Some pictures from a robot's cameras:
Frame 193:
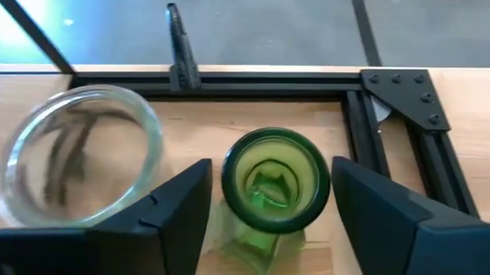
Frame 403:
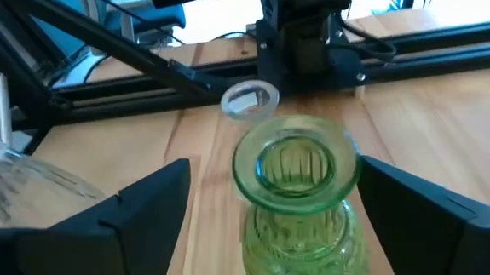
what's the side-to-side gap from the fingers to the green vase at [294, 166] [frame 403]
7 millimetres to the right

